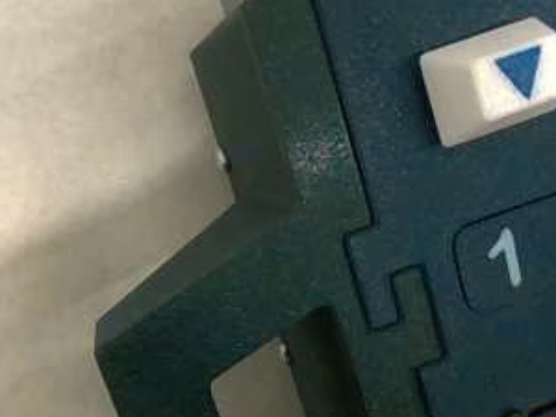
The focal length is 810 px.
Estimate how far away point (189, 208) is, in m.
0.207
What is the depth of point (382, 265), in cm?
12.9
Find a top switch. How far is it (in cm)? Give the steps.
Pixel: (497, 76)
Endpoints: (482, 33), (513, 125)
Size in the image = √((513 − 482)² + (125 − 33)²) = 97 px
True size ≈ 1.4 cm
Distance = focal length × true size ÷ size in the image = 810 × 1.4 ÷ 97 = 11.7 cm
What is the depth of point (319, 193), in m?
0.124
